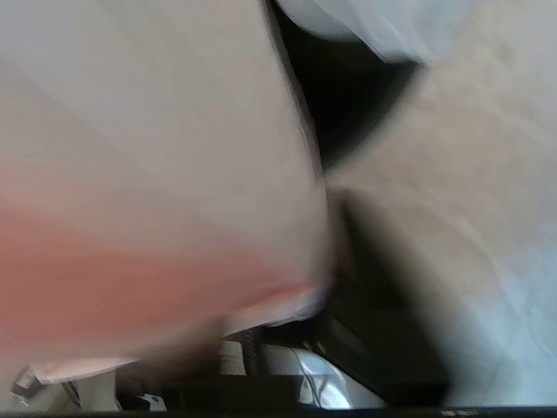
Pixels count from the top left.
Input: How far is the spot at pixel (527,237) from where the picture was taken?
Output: 514 mm
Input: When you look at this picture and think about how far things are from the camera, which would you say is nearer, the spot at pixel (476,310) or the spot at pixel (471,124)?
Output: the spot at pixel (471,124)
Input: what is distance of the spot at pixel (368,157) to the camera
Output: 494 mm
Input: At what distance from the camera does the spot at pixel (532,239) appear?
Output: 514 mm
